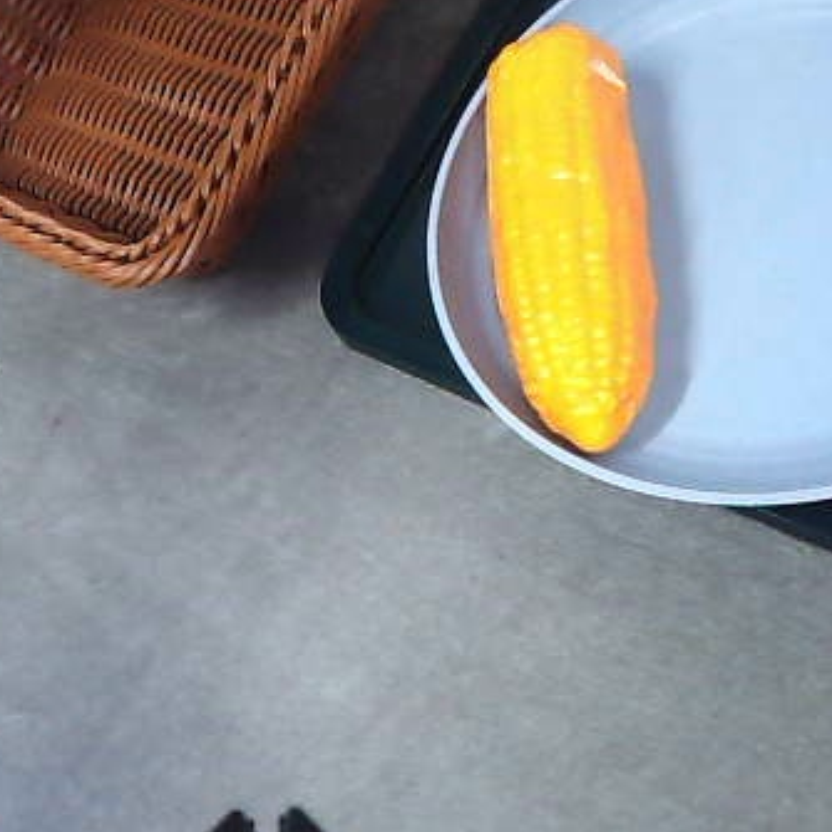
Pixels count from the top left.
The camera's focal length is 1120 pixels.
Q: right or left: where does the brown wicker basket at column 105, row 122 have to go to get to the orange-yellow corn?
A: right
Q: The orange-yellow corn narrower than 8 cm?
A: yes
